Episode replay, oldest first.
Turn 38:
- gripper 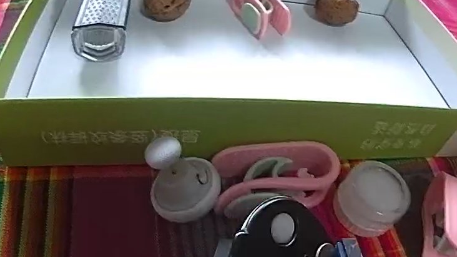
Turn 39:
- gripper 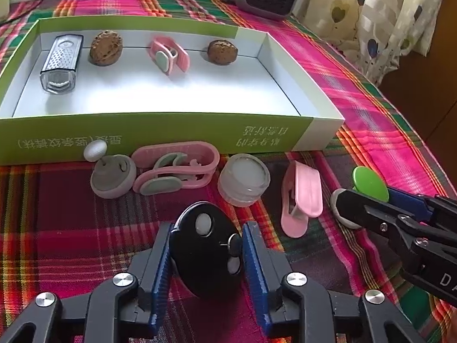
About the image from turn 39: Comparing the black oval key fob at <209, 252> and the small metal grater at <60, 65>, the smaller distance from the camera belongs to the black oval key fob.
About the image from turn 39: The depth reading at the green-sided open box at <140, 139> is 13.8 cm.
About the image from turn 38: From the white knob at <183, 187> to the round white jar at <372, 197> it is 7.0 cm.
